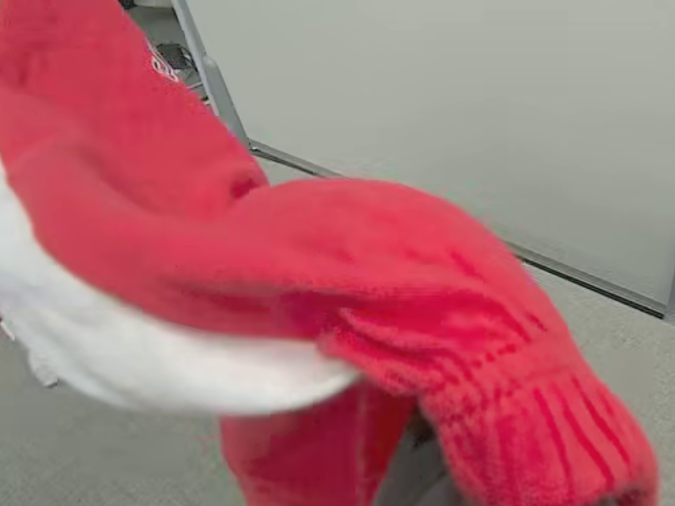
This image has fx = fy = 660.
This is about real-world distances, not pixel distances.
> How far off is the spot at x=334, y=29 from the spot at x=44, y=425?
70.5 cm
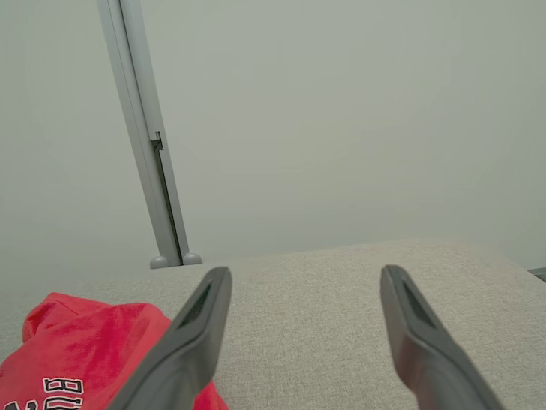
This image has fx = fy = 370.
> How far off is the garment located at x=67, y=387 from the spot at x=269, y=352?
14.5 cm
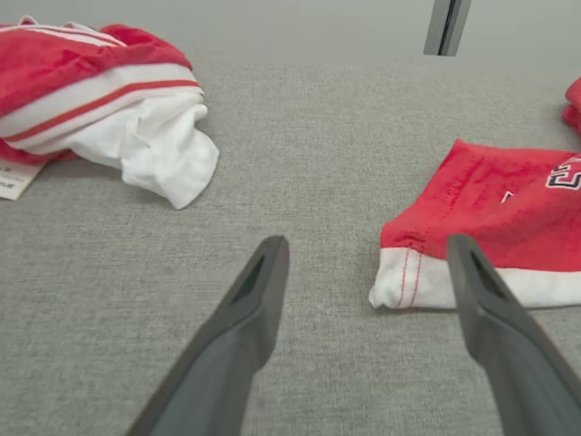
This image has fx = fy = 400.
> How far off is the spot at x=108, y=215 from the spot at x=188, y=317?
7.0 cm
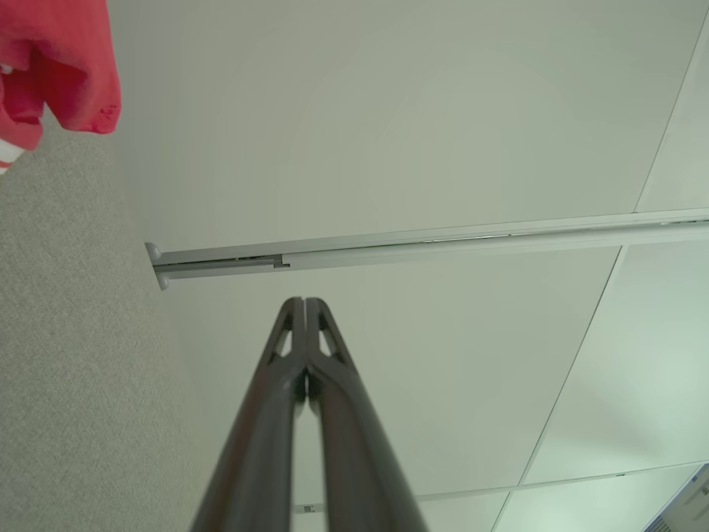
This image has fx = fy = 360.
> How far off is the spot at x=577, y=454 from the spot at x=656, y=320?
57.0 cm
